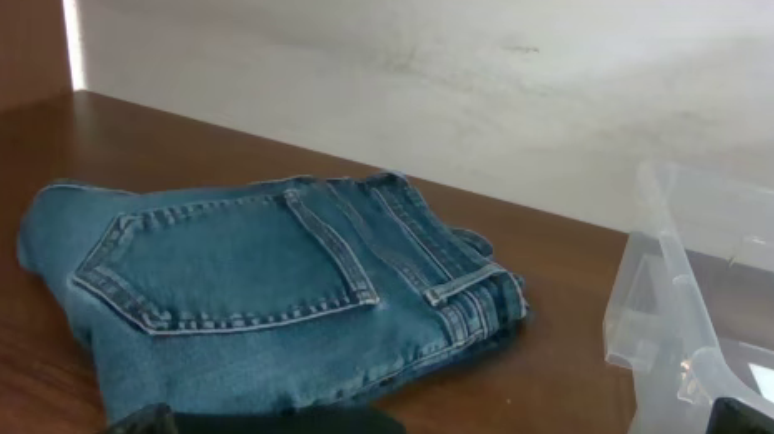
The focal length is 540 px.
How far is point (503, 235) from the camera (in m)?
0.558
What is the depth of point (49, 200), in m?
0.358
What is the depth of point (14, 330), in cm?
32.5
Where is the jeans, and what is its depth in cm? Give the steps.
Location: (270, 296)
Edge pixels: (58, 301), (519, 289)
Size in pixels = sqrt((519 - 58)^2 + (301 - 289)^2) = 461 px
Physical size: about 27.8 cm
Distance from the camera = focal length * physical size / size in pixels = 540 * 27.8 / 461 = 32.6 cm
